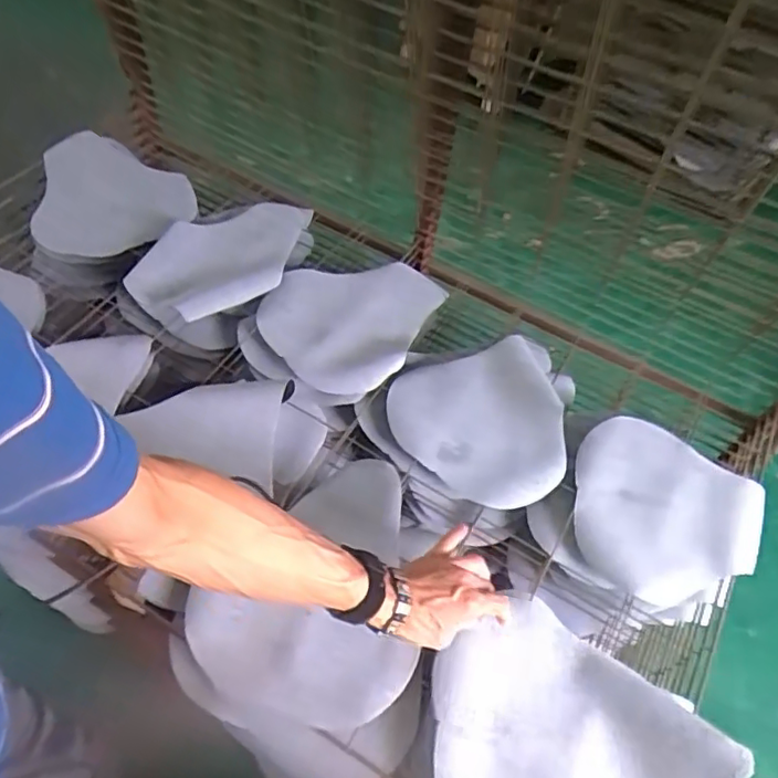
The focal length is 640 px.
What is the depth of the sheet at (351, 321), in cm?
94.0
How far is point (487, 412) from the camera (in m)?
0.832
